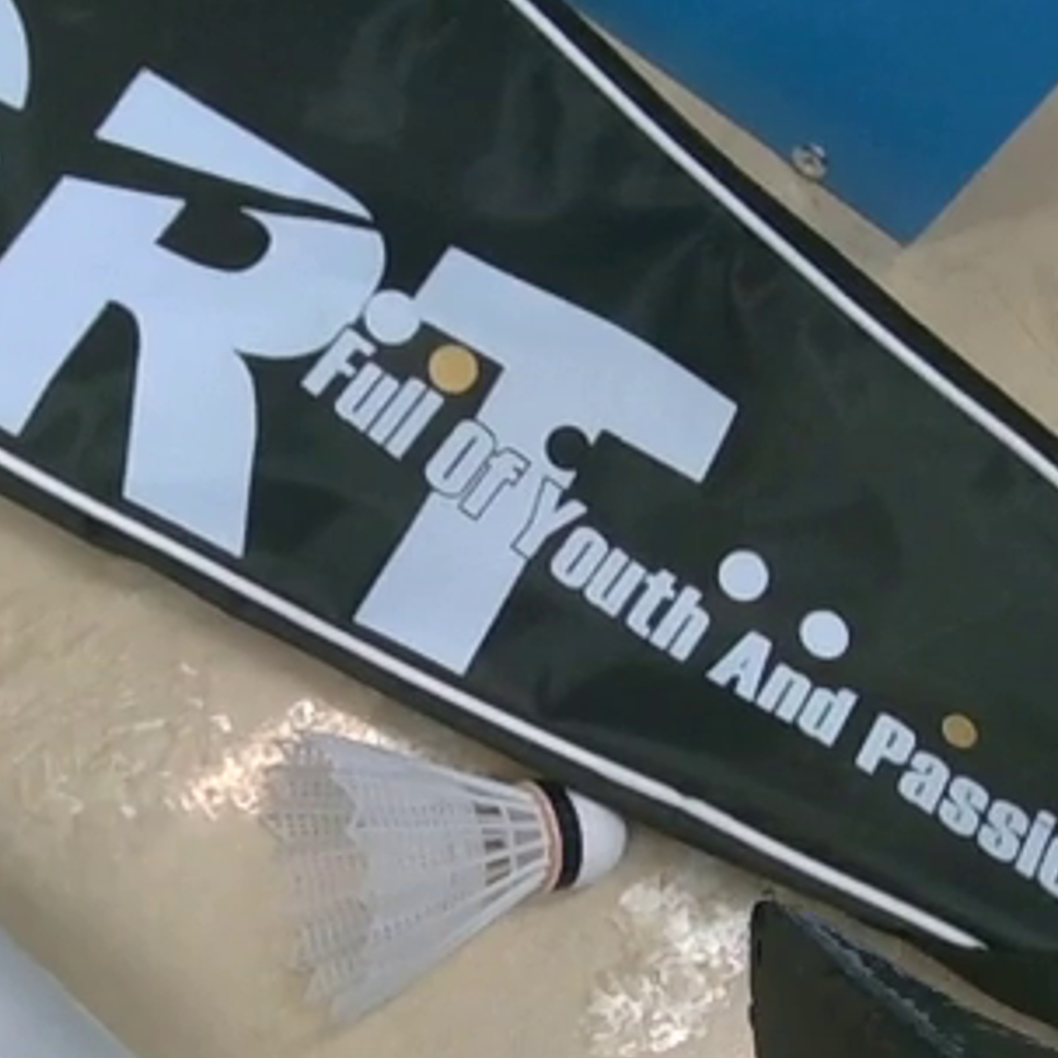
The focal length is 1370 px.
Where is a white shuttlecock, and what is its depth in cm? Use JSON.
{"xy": [410, 853], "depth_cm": 27.3}
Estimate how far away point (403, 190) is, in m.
0.339
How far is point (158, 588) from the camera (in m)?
0.330
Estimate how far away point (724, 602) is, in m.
0.328
